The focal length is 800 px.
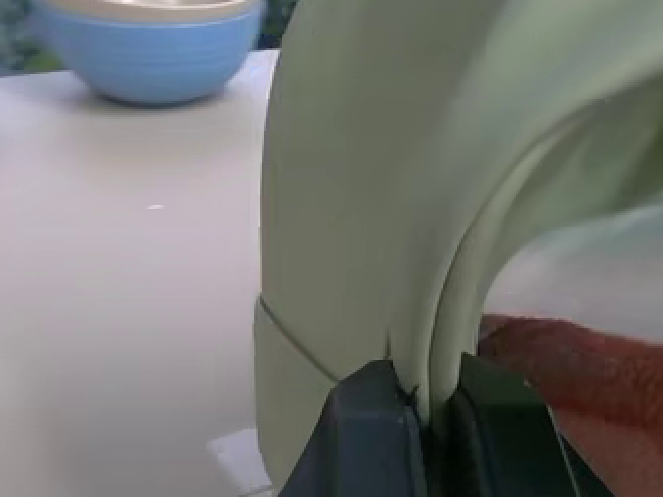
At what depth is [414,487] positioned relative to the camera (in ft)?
0.22

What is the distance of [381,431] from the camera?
72mm

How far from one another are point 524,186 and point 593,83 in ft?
0.04

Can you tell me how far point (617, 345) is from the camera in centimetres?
15.6

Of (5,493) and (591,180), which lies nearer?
(591,180)

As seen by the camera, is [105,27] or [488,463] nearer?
[488,463]

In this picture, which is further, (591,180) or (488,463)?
(591,180)

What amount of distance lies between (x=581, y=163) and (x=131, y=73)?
406 mm

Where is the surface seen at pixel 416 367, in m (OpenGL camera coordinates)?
(0.009, -0.012, -0.082)

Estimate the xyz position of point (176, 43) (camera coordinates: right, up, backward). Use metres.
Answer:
(-0.085, 0.113, -0.453)

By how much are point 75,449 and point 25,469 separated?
0.02 m

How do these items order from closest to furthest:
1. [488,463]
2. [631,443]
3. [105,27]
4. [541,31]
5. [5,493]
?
[488,463] < [541,31] < [631,443] < [5,493] < [105,27]

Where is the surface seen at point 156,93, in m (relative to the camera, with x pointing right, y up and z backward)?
(-0.102, 0.090, -0.476)

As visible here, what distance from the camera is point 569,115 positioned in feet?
0.28

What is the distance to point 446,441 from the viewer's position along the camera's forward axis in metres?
0.08

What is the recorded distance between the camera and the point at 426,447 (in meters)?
0.08

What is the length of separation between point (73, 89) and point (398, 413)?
19.27 inches

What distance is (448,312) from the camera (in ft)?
0.27

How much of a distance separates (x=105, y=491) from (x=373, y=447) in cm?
17.9

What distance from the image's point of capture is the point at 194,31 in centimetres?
45.0

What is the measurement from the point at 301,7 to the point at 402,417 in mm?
78

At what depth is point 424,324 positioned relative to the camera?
0.265 feet

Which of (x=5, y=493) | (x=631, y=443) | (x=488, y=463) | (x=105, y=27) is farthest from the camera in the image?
(x=105, y=27)
